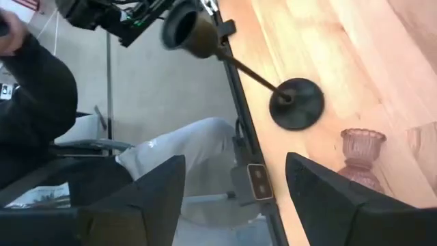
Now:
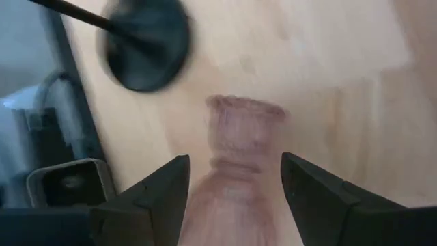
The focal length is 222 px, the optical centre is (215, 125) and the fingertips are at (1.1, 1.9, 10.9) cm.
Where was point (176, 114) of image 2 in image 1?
[314, 142]
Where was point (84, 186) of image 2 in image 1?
[261, 177]
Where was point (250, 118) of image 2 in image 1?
[367, 139]
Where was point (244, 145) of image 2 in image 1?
[364, 153]
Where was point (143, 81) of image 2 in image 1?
[295, 124]
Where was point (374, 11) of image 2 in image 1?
out of view
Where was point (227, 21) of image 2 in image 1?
[347, 95]
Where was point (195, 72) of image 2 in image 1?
[327, 120]
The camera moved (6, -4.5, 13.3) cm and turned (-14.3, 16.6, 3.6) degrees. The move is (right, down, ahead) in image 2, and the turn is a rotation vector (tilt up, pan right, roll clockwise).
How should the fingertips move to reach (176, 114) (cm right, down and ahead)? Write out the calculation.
In image 1: (314, 142)
Lens distortion: small
With the camera's turn undone = (314, 142) rotated by (14.3, -16.6, -3.6) degrees = (244, 83)
Parallax in x = 244 − 176 = 68 px
Pixels from centre = 244 − 215 = 29 px
Depth = (focal length × move right − pixels from centre × move ahead) / parallax = (222 × 6 − 29 × 13.3) / 68 = (1332 − 385.7) / 68 = 946.3 / 68 = 13.9 cm
Right of the camera = (x − centre x) × depth / focal length = (176 − 215) × 13.9 / 222 = -2.4 cm
Down from the camera = (y − centre y) × depth / focal length = (114 − 125) × 13.9 / 222 = -0.7 cm
From the fingertips = (right, down, depth) − fingertips = (-2.4, -0.7, 13.9) − (1.1, 1.9, 10.9) = (-3.5, -2.6, 3.0) cm
Between the fingers? no
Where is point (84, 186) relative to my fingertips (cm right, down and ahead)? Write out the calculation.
In image 1: (261, 177)
Lens distortion: small
With the camera's turn undone = (261, 177) rotated by (14.3, -16.6, -3.6) degrees = (197, 119)
Parallax in x = 197 − 84 = 113 px
Pixels from centre = 197 − 215 = -18 px
Depth = (focal length × move right − pixels from centre × move ahead) / parallax = (222 × 6 − (-18) × 13.3) / 113 = (1332 − (-239.4)) / 113 = 1571.4 / 113 = 13.9 cm
Right of the camera = (x − centre x) × depth / focal length = (84 − 215) × 13.9 / 222 = -8.2 cm
Down from the camera = (y − centre y) × depth / focal length = (186 − 125) × 13.9 / 222 = 3.8 cm
From the fingertips = (right, down, depth) − fingertips = (-8.2, 3.8, 13.9) − (1.1, 1.9, 10.9) = (-9.3, 1.9, 3.0) cm
Between the fingers? no
